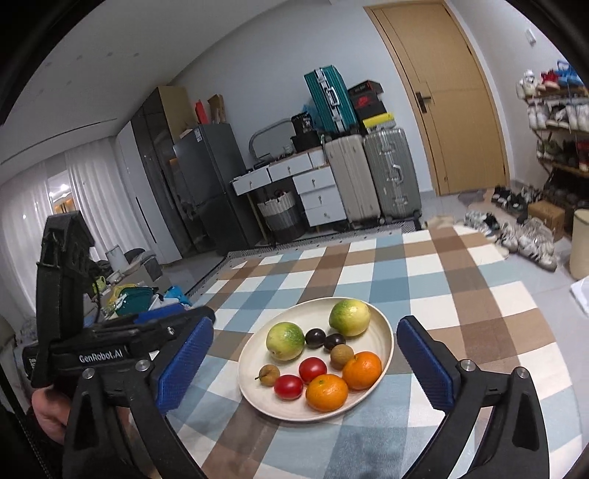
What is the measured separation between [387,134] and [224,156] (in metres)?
1.65

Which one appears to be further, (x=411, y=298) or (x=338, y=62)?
(x=338, y=62)

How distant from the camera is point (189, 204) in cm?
256.8

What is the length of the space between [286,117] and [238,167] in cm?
77.7

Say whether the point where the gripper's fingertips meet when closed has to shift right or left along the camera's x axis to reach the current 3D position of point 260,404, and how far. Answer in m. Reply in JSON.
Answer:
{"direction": "left", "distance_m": 0.051}

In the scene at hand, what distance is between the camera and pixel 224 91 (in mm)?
2086

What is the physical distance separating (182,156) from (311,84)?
5.186ft

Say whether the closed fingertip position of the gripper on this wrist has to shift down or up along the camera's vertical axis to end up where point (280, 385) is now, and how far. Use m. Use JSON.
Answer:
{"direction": "down", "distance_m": 0.102}

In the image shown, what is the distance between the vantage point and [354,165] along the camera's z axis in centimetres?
168.1

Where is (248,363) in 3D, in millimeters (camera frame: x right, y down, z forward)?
(-76, 144, 273)

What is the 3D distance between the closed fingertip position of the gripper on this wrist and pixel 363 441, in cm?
14.5

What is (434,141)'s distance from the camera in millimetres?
1761

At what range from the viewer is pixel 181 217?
2700 millimetres

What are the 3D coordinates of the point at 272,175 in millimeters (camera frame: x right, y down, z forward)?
(-296, -720, 1933)

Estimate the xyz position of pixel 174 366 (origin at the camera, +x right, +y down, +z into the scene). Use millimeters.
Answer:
(-48, 41, 66)

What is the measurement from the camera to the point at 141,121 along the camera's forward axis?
209.1cm

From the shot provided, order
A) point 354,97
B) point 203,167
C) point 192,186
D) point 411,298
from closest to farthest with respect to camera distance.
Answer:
point 411,298 < point 354,97 < point 203,167 < point 192,186

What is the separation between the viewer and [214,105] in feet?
7.05

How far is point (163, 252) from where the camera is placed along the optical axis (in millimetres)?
3164

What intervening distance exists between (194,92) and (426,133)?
2.87 m

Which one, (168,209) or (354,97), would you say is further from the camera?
(168,209)

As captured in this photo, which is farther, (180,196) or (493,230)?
(180,196)

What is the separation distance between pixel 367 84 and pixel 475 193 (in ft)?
4.85

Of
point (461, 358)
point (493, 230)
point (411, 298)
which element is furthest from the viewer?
point (493, 230)

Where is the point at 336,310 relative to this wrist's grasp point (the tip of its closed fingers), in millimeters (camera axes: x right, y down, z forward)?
(37, 31, 143)

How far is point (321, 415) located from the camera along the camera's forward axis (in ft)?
0.60

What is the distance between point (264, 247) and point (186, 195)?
1284 millimetres
